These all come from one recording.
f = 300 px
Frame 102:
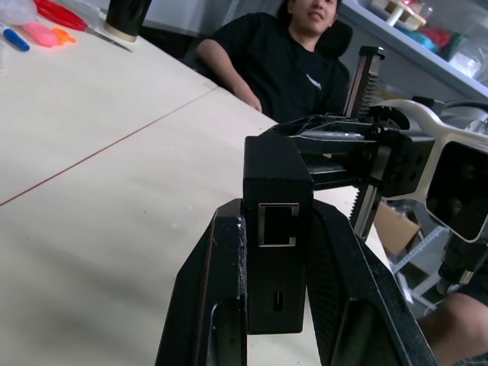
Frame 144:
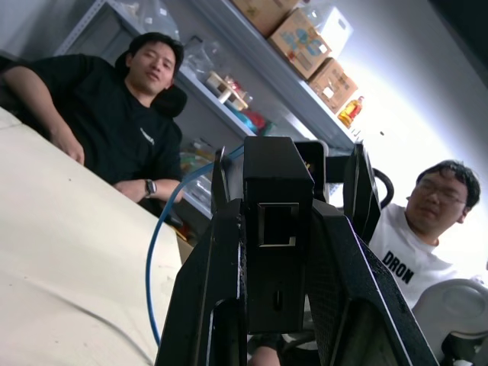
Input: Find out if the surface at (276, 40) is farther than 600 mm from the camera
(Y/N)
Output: Y
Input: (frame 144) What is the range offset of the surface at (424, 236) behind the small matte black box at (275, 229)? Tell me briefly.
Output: About 841 mm further away.
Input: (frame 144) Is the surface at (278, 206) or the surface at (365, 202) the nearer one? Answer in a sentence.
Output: The surface at (278, 206) is closer to the camera.
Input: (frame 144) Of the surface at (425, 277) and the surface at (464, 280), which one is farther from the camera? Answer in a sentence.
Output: The farther one is the surface at (425, 277).
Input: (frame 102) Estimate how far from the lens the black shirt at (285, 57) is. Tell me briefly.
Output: Depth: 1035 mm.
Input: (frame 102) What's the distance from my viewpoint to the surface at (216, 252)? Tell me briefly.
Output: About 67 mm.
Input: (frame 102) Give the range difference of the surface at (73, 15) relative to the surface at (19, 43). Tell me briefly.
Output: Around 188 mm deeper.
